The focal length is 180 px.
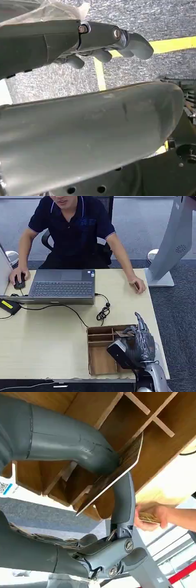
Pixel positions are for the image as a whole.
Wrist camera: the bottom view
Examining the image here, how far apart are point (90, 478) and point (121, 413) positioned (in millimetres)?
56

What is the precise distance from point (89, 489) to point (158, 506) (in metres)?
0.356

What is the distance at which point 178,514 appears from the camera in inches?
18.06

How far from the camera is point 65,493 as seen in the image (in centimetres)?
16.2

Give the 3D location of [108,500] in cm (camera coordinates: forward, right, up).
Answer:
(16.2, 1.0, -0.9)

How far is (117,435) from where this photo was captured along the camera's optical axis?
0.130 meters

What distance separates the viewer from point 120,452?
124mm

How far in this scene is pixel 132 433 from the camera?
0.385 ft

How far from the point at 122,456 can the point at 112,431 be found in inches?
1.12

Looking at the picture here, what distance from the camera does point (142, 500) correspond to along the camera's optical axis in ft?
1.349

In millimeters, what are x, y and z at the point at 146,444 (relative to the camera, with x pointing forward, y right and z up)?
(139, 39, 37)

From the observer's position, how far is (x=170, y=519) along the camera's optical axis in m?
0.460

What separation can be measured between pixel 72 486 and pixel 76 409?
0.064 m
